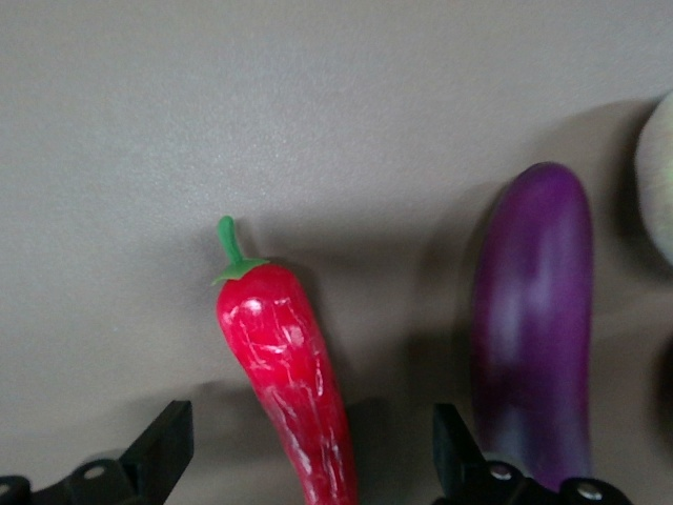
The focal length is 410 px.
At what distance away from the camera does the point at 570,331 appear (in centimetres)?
13.2

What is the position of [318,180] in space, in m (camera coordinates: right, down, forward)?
(-0.008, -0.029, 0.152)

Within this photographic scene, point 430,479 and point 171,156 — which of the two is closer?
point 171,156

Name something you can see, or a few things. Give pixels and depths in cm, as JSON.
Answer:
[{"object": "eggplant", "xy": [531, 317], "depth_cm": 13.2}, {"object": "chili pepper", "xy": [286, 380], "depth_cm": 14.1}]

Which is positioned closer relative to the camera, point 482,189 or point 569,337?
point 569,337

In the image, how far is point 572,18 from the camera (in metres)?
0.150

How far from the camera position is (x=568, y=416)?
0.137 meters

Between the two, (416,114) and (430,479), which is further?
(430,479)

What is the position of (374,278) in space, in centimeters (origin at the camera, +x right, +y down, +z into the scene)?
(1.4, 0.8, 16.0)

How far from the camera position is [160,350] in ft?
0.515

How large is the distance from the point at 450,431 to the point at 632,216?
11.6cm

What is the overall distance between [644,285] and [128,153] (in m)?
0.210

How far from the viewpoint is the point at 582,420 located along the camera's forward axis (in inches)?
5.53

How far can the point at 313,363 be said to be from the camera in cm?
14.4

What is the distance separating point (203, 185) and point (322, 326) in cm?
7.0

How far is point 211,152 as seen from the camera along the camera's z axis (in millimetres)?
149

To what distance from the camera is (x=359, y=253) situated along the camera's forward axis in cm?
15.8

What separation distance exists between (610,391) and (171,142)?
205 millimetres
